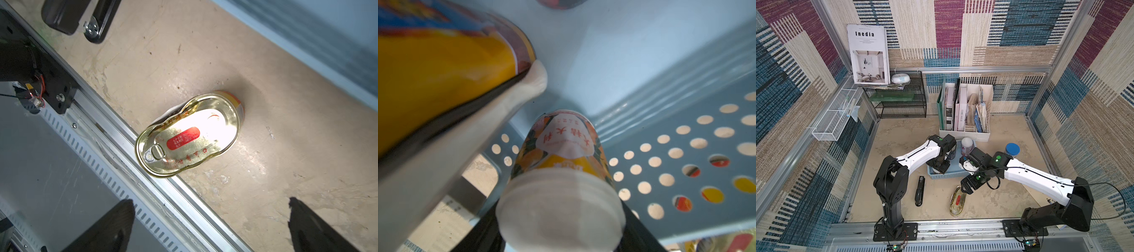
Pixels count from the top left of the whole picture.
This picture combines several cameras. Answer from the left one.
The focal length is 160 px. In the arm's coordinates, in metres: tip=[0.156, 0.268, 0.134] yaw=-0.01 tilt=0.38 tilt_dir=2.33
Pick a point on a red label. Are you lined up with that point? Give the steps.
Red label: pixel (189, 135)
Where the gripper would land: (238, 139)
Offset right in the picture ≈ -0.052 m
Offset up in the picture ≈ 0.012 m
Picture right, in the arm's axes = (cos(yaw), sin(yaw)) = (cos(-0.01), sin(-0.01)) = (1.000, -0.010)
Picture up, in the arm's axes = (-sin(yaw), cos(yaw)) = (0.010, 1.000)
Move = offset right × picture right + offset up × picture up = -0.052 × (1.000, -0.010) + 0.012 × (0.010, 1.000) = (-0.052, 0.013) m
New position = tip + move = (0.156, 0.268) + (-0.052, 0.013) = (0.104, 0.281) m
Distance to move = √((-0.052)² + 0.013²) = 0.054 m
Lined up (within 0.02 m)? 0.054 ≥ 0.02, so no
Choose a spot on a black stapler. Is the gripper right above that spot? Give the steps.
Black stapler: pixel (81, 3)
Where the gripper would land: (238, 139)
Offset right in the picture ≈ -0.188 m
Offset up in the picture ≈ 0.155 m
Picture right, in the arm's axes = (cos(yaw), sin(yaw)) = (cos(-0.01), sin(-0.01)) = (1.000, -0.010)
Picture up, in the arm's axes = (-sin(yaw), cos(yaw)) = (0.010, 1.000)
Move = offset right × picture right + offset up × picture up = -0.188 × (1.000, -0.010) + 0.155 × (0.010, 1.000) = (-0.186, 0.157) m
New position = tip + move = (0.156, 0.268) + (-0.186, 0.157) = (-0.030, 0.425) m
Distance to move = √((-0.186)² + 0.157²) = 0.243 m
Lined up (within 0.02 m)? 0.243 ≥ 0.02, so no
